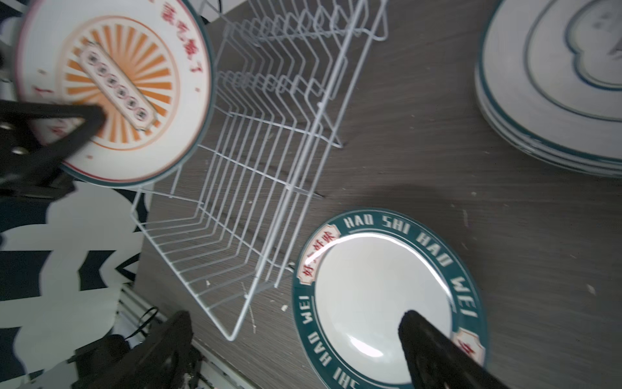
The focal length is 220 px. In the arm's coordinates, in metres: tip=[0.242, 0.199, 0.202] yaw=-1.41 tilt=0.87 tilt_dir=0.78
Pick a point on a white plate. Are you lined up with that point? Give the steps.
White plate: at (379, 268)
Spot straight below the gripper: (388, 278)
Error right in the picture ~ -0.009 m
Error up in the picture ~ 0.009 m
Picture right, in the arm's axes = (cos(yaw), sin(yaw)) = (cos(-1.41), sin(-1.41)) = (0.160, -0.987)
Picture up, in the arm's axes = (-sin(yaw), cos(yaw)) = (0.987, 0.160)
Move = error right * picture right + error up * picture up = -0.009 * (0.160, -0.987) + 0.009 * (0.987, 0.160) = (0.007, 0.010) m
Target = tip + move = (0.242, 0.199) + (0.007, 0.010) = (0.249, 0.209) m
Distance to move = sqrt(0.007**2 + 0.010**2) = 0.012 m
Lined up (within 0.02 m)? 0.012 < 0.02, so yes
